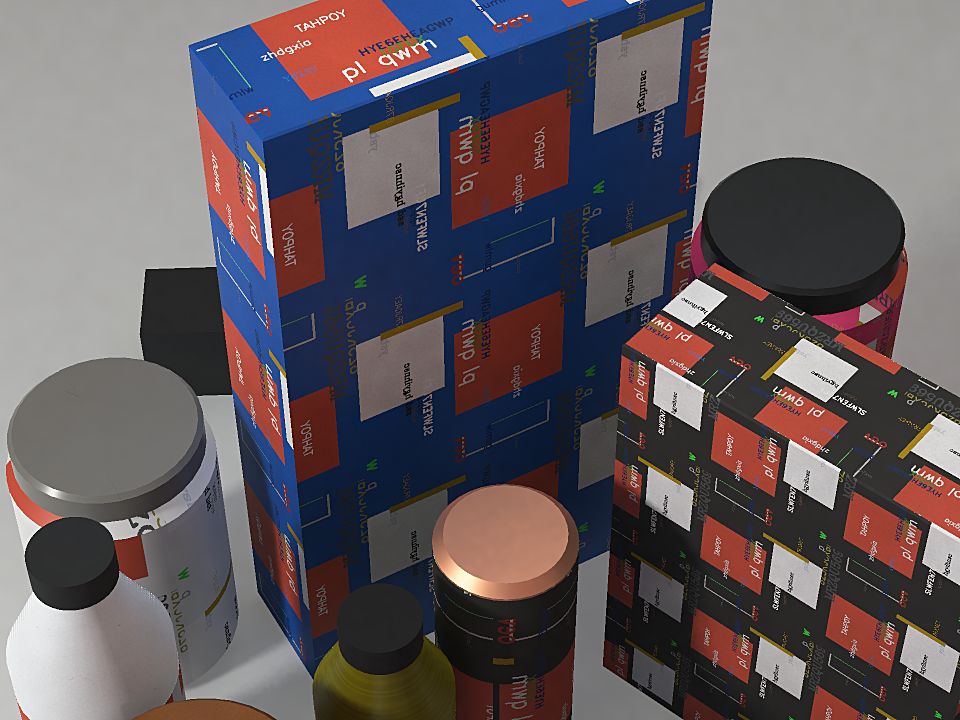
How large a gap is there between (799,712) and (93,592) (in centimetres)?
27.4

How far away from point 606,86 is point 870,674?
0.753ft

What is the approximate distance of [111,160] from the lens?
1.13m

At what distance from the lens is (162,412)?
2.764 ft

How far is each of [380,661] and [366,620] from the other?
15mm

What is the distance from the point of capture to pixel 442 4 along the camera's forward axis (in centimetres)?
74.2

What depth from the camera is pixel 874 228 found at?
892 millimetres

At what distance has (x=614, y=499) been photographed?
2.744 feet

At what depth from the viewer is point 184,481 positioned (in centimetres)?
83.1

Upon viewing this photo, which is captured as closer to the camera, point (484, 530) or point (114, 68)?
point (484, 530)

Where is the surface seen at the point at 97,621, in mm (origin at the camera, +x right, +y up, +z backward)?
(-130, -89, -749)

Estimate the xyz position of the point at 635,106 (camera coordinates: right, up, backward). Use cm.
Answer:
(5.5, 8.9, -77.6)

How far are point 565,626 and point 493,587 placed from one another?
0.144 feet

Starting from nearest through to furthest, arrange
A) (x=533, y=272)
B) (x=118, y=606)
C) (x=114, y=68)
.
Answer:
(x=118, y=606)
(x=533, y=272)
(x=114, y=68)

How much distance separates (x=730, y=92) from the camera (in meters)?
1.17

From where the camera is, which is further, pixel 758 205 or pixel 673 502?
pixel 758 205

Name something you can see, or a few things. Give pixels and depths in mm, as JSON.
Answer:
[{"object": "bottle", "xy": [89, 632], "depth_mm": 749}, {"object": "jar", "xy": [135, 484], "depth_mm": 818}]

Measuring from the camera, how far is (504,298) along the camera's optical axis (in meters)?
0.81
